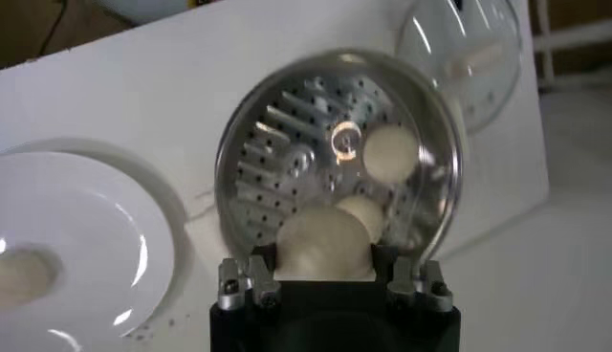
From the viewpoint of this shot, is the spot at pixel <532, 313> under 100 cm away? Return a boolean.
True
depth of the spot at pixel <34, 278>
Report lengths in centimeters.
45
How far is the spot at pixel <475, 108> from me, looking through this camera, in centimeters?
62
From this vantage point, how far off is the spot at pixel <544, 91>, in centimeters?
147
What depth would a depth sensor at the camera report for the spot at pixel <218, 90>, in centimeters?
49
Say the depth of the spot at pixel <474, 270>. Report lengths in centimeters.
63
